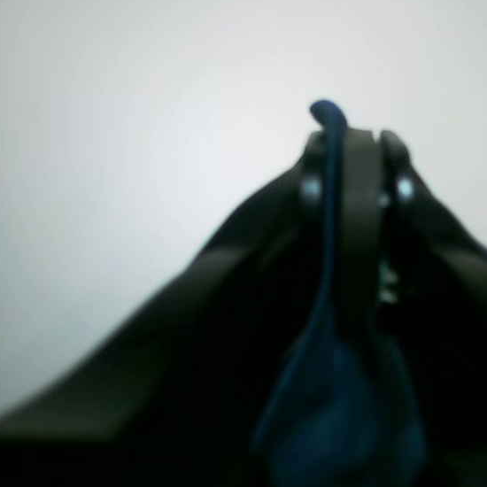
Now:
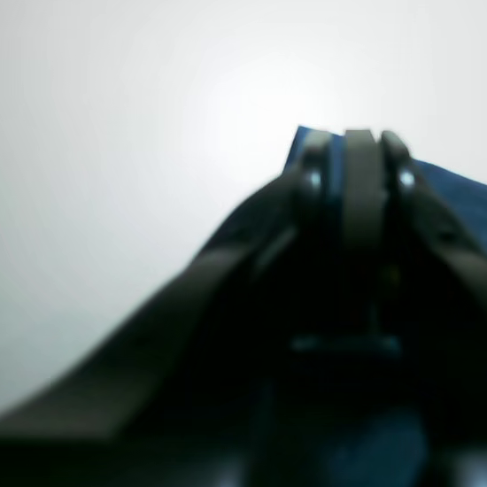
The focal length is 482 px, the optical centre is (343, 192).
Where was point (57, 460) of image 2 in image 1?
on the gripper
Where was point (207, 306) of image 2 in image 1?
on the gripper
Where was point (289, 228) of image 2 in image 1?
on the gripper
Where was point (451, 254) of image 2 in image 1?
on the gripper
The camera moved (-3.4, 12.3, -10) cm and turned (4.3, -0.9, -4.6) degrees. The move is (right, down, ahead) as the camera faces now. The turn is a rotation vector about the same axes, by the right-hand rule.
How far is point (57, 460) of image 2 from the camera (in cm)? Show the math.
In image 1: it moves with the camera, so can't triangulate
Depth ≈ 4.0 cm
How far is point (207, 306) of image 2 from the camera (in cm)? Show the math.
In image 1: it moves with the camera, so can't triangulate
Depth ≈ 7.0 cm
